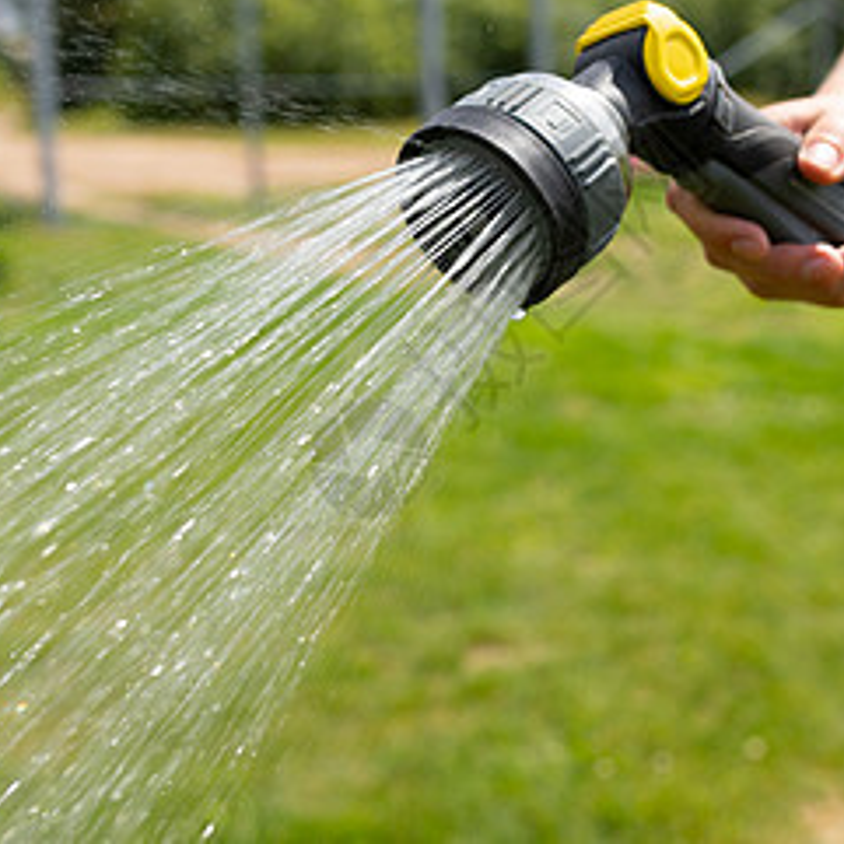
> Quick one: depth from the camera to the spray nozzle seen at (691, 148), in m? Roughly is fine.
Roughly 0.60m.
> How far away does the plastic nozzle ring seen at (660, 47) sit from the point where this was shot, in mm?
Looks like 569mm.
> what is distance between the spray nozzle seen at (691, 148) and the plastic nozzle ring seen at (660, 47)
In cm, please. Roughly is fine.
The distance is about 5cm.
